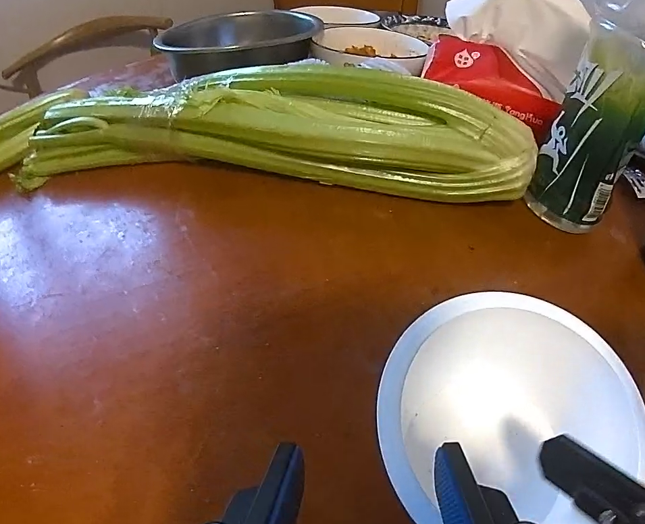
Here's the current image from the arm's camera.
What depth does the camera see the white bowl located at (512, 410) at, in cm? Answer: approx. 14.5 centimetres
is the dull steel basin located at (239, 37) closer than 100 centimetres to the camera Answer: yes
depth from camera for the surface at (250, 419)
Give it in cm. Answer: approx. 16.8 centimetres
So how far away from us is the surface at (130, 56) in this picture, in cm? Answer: approx. 98.9 centimetres
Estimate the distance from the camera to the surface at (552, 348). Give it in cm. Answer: approx. 14.4 centimetres
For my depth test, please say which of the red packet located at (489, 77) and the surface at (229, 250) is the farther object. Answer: the red packet located at (489, 77)
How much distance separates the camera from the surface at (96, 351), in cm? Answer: approx. 18.8 centimetres
